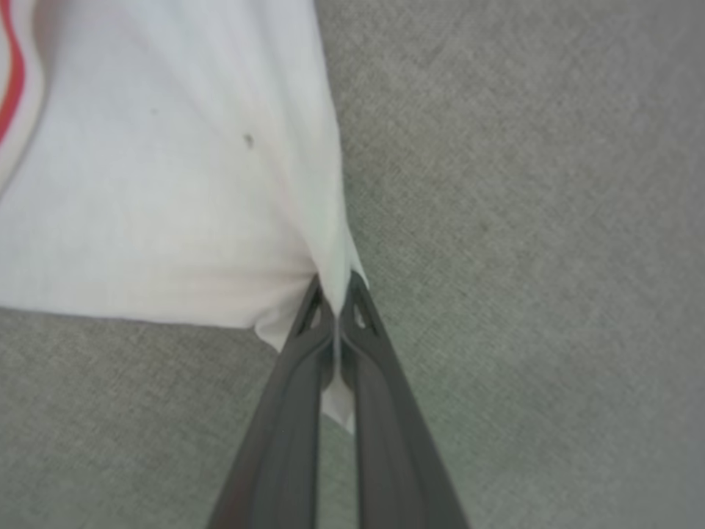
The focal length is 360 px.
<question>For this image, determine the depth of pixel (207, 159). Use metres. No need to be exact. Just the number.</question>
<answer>0.09</answer>
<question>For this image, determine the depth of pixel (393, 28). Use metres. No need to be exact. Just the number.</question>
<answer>0.10</answer>
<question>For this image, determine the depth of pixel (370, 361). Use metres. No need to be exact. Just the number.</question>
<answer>0.07</answer>
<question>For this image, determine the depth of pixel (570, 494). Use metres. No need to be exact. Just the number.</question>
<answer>0.14</answer>
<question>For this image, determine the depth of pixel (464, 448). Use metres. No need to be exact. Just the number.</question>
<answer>0.13</answer>
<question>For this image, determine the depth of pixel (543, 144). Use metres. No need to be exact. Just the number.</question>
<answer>0.12</answer>
